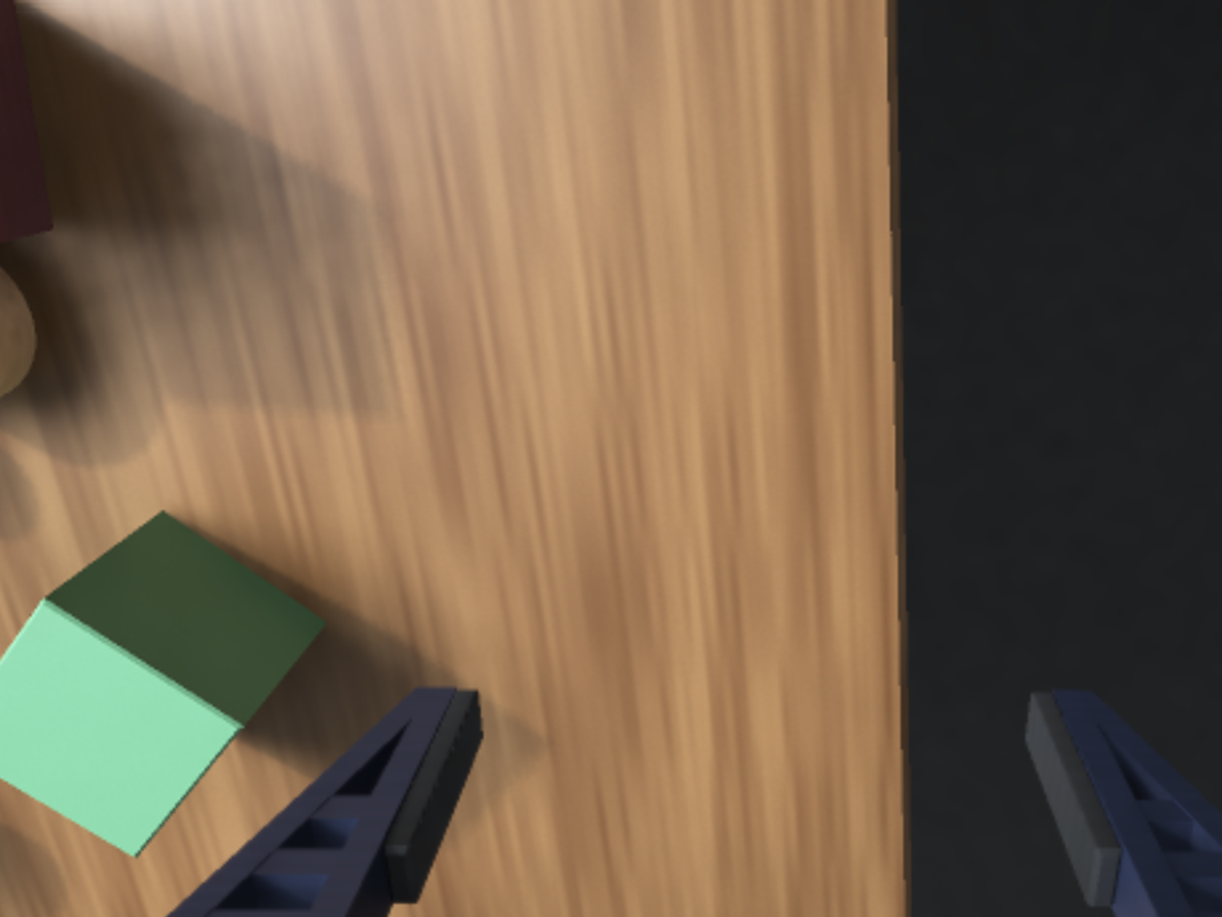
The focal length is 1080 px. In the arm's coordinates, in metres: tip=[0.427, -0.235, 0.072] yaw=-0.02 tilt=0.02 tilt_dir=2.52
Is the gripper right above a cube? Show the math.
Cube: at (134, 681)
Spot straight below the gripper: (767, 415)
Offset right in the picture ≈ -0.114 m
Offset up in the picture ≈ -0.039 m
Picture right, in the arm's axes = (cos(yaw), sin(yaw)) = (cos(-0.02), sin(-0.02)) = (1.000, -0.020)
Picture up, in the arm's axes = (-sin(yaw), cos(yaw)) = (0.020, 1.000)
Move = offset right · picture right + offset up · picture up = -0.114 · (1.000, -0.020) + (-0.039) · (0.020, 1.000) = (-0.115, -0.037) m
Target = tip + move = (0.427, -0.235) + (-0.115, -0.037) = (0.312, -0.272) m
Distance to move = √((-0.115)² + (-0.037)²) = 0.121 m
Lined up (within 0.02 m)? 0.121 ≥ 0.02, so no
